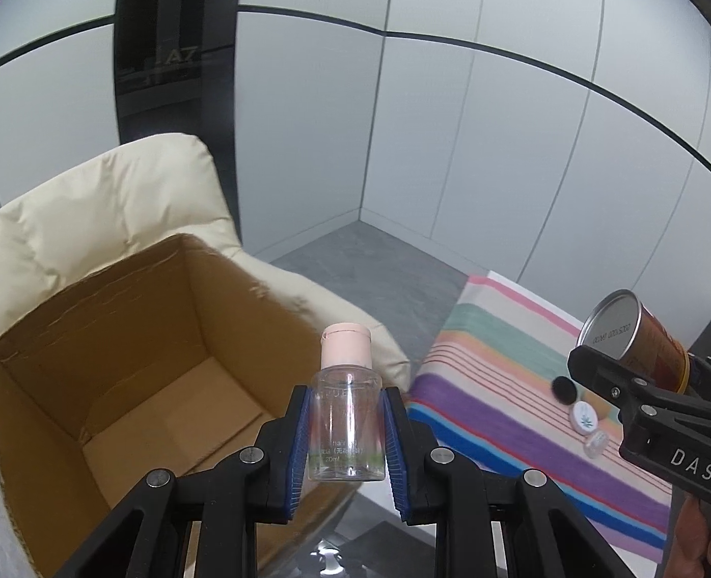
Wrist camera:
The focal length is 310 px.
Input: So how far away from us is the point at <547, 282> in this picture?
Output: 46.5 inches
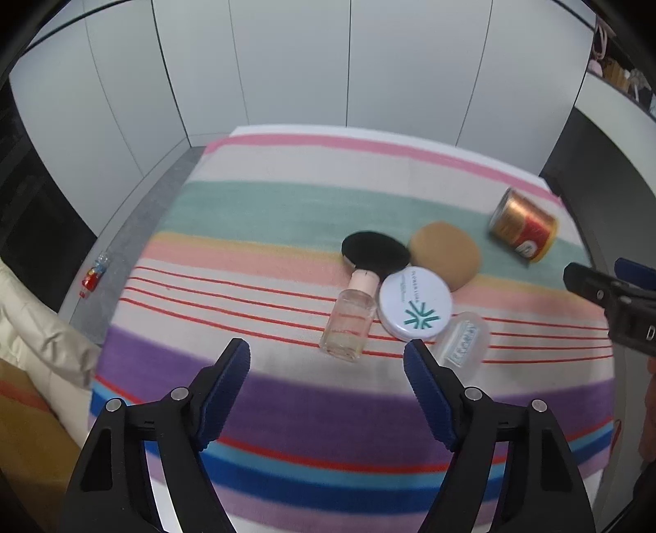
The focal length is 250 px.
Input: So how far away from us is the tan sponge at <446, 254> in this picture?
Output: 7.6 inches
